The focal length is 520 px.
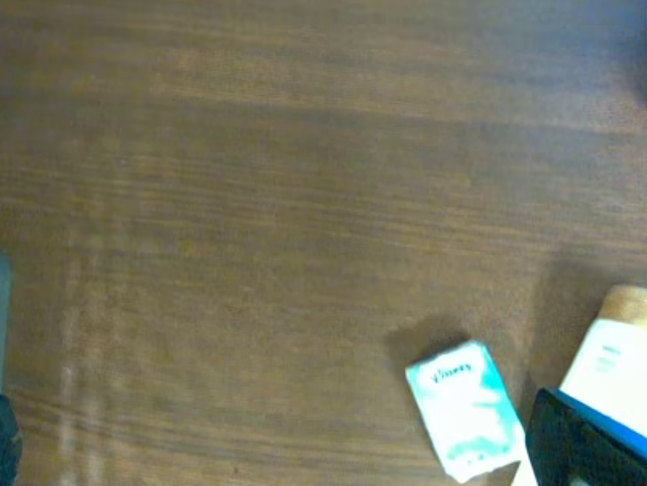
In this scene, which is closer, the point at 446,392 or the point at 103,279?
the point at 446,392

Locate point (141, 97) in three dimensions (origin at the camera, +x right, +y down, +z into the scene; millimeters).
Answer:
(-151, -121, 418)

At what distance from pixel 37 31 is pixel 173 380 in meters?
0.324

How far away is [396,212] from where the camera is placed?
39.9cm

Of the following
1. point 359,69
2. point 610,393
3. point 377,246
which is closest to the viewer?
point 610,393

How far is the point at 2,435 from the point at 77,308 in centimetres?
32.4

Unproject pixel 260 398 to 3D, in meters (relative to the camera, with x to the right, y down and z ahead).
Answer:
(-0.046, 0.111, 0.371)

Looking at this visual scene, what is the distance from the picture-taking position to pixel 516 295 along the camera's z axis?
388mm

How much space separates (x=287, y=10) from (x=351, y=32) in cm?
5.8

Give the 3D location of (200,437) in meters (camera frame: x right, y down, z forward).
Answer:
(-0.088, 0.138, 0.365)

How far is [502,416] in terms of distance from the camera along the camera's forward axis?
34.0cm

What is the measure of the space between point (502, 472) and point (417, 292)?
132 mm

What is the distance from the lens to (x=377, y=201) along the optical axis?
15.79 inches

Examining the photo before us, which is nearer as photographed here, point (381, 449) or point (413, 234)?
point (381, 449)

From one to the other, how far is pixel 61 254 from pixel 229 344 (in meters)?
0.151

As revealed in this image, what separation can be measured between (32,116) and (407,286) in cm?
33.5

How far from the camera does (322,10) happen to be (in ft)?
1.423

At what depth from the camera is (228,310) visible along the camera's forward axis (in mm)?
383

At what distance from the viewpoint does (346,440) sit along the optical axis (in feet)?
1.200

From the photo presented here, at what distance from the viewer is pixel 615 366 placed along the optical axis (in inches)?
13.40

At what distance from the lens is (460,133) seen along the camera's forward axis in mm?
412

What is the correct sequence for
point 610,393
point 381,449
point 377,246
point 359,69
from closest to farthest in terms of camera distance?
point 610,393 < point 381,449 < point 377,246 < point 359,69

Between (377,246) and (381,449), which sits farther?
(377,246)
